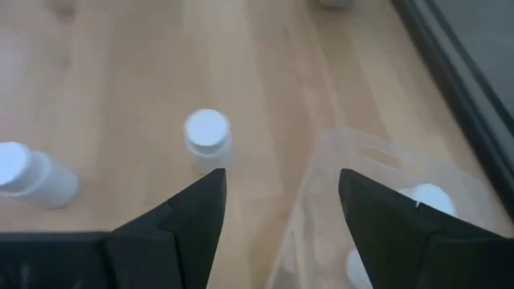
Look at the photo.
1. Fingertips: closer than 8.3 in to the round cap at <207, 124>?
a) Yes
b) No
a
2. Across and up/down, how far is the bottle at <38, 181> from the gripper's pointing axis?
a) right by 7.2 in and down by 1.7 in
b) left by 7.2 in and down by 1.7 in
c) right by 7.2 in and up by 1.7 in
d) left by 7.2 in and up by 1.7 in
b
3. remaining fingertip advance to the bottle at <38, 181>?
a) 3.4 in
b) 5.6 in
a
